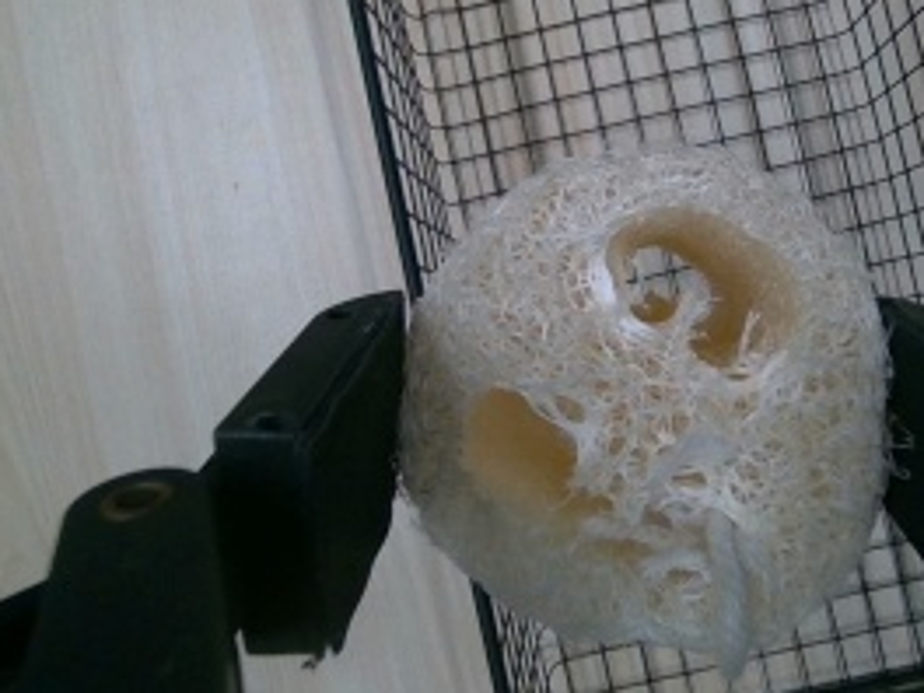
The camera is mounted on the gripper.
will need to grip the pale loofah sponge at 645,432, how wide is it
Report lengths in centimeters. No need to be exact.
5 cm
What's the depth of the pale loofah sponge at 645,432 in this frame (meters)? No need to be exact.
0.08 m
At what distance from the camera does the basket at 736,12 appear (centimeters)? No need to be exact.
26 cm
